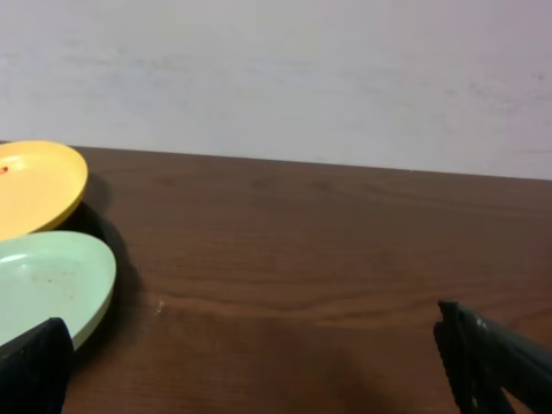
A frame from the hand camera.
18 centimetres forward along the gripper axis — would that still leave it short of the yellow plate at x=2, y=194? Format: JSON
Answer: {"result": true}
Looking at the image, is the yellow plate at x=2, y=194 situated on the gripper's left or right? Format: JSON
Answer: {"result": "left"}
